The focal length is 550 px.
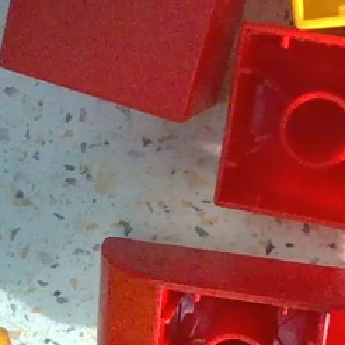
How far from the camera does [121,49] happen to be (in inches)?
3.33

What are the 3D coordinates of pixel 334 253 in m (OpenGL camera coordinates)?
(0.035, -0.017, -0.115)

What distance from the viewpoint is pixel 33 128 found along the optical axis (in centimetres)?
12.6

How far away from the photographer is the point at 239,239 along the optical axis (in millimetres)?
119

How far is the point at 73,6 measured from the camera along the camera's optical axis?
8.5 cm

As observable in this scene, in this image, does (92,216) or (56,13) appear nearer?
(56,13)

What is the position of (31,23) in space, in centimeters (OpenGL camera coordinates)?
(-2.2, 2.3, -8.7)

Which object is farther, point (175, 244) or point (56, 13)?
point (175, 244)

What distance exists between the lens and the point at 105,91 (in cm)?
8.7

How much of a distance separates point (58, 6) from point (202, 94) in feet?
0.087

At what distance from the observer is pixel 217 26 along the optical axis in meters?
0.085

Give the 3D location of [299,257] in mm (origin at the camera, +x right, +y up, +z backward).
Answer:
(28, -18, -117)

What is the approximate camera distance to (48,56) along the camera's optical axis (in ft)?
0.288

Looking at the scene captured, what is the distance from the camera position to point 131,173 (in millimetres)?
122

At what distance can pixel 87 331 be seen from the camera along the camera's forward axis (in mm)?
133

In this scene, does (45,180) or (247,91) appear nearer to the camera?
(247,91)

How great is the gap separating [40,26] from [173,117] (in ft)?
0.082

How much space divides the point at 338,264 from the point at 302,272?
1.1 centimetres

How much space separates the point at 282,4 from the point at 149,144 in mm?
40

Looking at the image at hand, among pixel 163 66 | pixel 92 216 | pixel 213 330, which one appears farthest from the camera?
pixel 92 216

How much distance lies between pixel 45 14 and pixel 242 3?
3.5 cm

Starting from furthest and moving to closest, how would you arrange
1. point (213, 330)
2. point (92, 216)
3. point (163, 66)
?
point (92, 216)
point (213, 330)
point (163, 66)

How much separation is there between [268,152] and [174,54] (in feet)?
0.080
